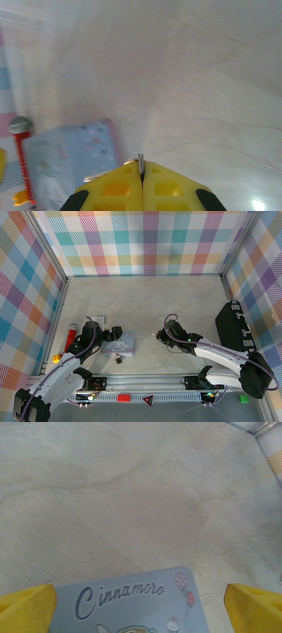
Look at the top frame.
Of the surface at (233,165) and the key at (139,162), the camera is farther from the surface at (233,165).
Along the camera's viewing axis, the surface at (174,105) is 0.18 meters out.
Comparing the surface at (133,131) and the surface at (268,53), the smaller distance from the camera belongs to the surface at (268,53).
